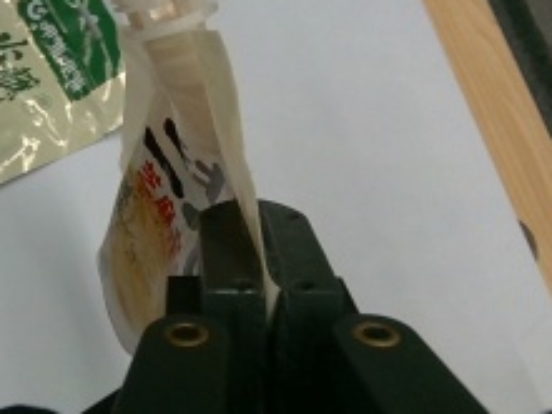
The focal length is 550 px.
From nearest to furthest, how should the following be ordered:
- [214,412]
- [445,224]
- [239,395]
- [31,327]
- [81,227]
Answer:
[214,412]
[239,395]
[31,327]
[81,227]
[445,224]

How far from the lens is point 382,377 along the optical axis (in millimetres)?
64

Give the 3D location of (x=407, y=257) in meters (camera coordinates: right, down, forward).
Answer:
(0.086, 0.034, 0.382)

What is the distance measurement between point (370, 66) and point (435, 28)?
9.7 centimetres

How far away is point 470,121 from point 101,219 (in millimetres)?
283

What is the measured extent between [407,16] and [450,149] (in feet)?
0.356

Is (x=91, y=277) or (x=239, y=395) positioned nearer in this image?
(x=239, y=395)

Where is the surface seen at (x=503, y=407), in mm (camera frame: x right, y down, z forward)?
(147, 133, 381)

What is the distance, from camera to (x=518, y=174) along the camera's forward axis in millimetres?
463

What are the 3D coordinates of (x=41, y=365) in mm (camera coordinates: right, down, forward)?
(-126, 85, 278)

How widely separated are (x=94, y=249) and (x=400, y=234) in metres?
0.204

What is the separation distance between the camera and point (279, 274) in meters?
0.084

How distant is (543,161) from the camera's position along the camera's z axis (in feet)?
1.568

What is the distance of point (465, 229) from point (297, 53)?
17.1 centimetres

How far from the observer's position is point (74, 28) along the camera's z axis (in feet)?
1.033

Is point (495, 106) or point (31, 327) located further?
point (495, 106)

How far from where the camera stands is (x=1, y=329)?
0.274 meters

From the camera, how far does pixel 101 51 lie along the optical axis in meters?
0.316

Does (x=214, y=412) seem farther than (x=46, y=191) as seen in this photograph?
No

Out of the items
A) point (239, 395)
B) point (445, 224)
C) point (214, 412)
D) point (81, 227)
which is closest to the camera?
point (214, 412)

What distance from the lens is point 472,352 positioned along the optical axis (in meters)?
0.382

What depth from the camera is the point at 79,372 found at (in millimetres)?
285

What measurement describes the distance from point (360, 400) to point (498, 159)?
43.3 cm
